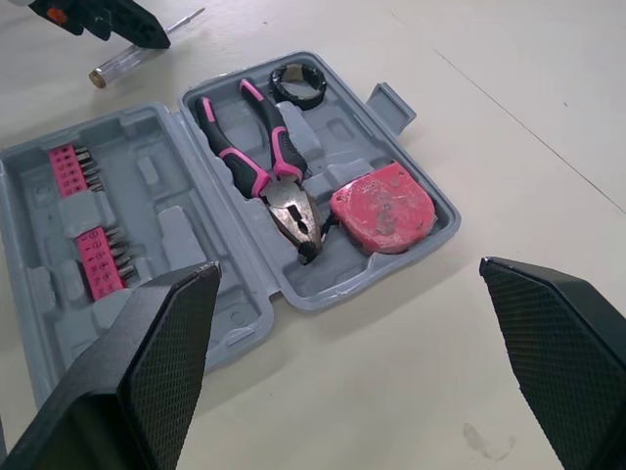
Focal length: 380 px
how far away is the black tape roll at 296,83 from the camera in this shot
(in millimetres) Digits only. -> 315
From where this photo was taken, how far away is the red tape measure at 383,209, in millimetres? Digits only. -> 239
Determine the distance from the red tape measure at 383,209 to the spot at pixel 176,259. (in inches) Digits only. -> 5.0
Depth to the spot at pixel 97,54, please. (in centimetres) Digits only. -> 34.6
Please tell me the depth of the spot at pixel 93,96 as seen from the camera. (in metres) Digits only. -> 0.318
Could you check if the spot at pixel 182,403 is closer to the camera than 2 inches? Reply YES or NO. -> NO
